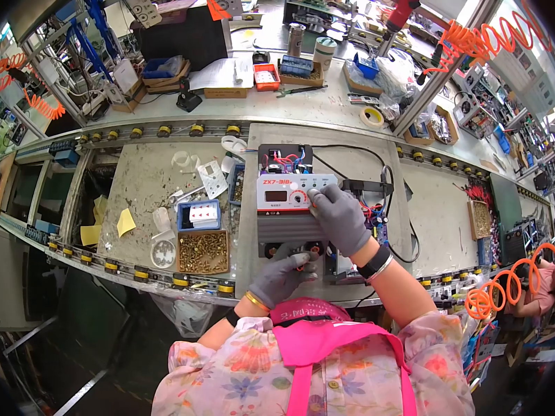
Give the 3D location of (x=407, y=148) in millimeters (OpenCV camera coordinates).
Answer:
(591, -265, 809)

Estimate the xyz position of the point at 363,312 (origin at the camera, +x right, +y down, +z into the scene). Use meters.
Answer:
(0.504, 0.612, 1.062)

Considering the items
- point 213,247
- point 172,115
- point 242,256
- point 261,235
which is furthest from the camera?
point 172,115

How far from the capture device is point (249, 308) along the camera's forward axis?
33.4cm

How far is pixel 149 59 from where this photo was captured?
63.3cm

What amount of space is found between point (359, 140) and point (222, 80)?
578 mm

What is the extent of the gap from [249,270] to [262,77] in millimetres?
739

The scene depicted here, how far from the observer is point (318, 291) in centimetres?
58.2

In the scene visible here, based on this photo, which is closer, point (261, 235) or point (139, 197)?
point (261, 235)

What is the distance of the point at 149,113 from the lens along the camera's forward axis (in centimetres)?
72.6

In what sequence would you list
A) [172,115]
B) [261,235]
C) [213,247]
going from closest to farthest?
1. [261,235]
2. [213,247]
3. [172,115]

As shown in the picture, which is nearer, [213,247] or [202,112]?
[213,247]

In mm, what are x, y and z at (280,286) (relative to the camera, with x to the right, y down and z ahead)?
(5, 137, 356)

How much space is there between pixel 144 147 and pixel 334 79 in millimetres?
907

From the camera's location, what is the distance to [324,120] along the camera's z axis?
74.9cm

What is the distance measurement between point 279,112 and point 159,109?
1.653ft

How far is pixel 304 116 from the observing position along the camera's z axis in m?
0.750

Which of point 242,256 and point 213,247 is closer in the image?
point 242,256

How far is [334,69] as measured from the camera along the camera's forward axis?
87.5 cm

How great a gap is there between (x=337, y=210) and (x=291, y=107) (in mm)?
605

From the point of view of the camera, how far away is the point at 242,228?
0.618 metres

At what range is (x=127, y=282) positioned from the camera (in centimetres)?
52.0

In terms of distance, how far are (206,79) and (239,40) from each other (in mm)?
724
